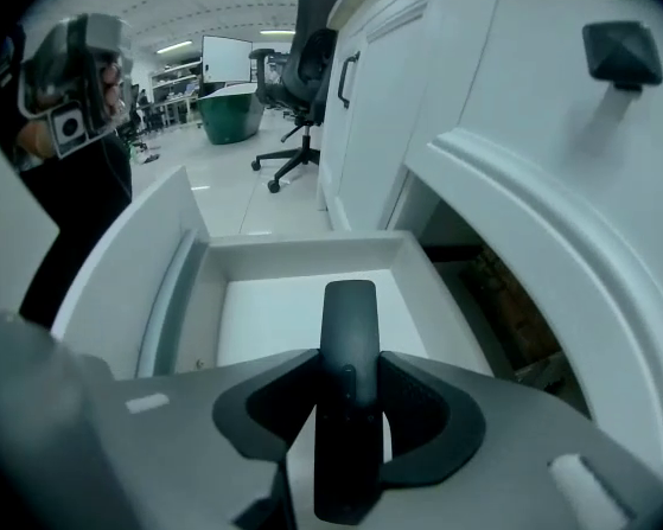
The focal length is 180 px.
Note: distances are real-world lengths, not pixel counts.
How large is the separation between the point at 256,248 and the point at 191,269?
63 mm

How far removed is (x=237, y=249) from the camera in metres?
0.169

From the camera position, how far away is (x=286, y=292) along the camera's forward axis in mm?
200

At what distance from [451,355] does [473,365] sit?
2.6 cm

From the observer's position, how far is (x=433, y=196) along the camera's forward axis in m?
0.190

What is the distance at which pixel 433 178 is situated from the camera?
118mm

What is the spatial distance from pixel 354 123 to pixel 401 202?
226 mm

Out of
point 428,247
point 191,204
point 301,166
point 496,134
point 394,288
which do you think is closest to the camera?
point 496,134

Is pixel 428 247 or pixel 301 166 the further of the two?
pixel 301 166

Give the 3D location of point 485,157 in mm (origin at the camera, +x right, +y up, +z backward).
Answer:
(87, 62, -71)

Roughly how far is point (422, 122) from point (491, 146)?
0.076 m

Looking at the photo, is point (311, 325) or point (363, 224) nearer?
point (311, 325)

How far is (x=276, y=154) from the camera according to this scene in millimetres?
1128

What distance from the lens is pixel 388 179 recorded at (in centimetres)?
19.3

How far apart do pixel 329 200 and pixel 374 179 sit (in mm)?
335

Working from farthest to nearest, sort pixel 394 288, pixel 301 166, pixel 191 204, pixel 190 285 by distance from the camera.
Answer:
pixel 301 166 → pixel 394 288 → pixel 191 204 → pixel 190 285

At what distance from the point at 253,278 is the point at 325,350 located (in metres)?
0.137

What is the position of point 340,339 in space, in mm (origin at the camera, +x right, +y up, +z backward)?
(5, -45, -103)

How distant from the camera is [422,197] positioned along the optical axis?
18.8 cm

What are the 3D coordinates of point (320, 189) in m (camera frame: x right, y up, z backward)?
(-0.053, 0.350, -0.790)

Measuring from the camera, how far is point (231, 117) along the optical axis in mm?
1532

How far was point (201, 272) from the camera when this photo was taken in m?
0.142

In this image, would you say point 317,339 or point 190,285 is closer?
point 190,285
